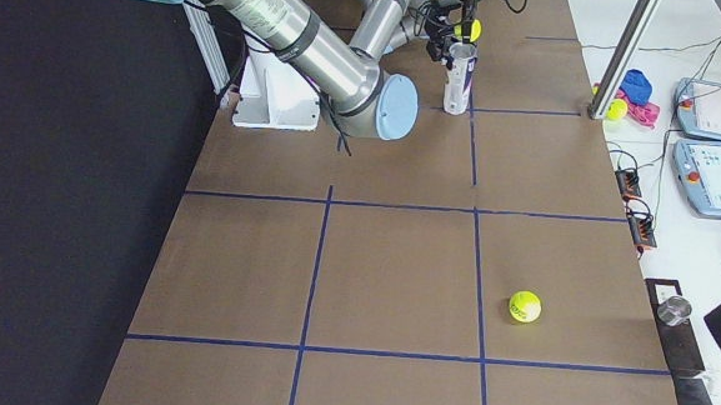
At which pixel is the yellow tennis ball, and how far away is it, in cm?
(525, 305), 101.4 cm
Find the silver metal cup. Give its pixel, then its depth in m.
(674, 310), 1.088 m
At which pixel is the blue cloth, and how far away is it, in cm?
(635, 84), 168.1 cm
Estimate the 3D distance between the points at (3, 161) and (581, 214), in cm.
124.6
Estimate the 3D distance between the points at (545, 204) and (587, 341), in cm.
38.7
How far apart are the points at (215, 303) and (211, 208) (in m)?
0.283
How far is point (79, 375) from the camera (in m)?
1.038
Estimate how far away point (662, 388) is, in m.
0.973
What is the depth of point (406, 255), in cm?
115.9
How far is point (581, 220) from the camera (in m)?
1.223
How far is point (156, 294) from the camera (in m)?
1.098
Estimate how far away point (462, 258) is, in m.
1.158
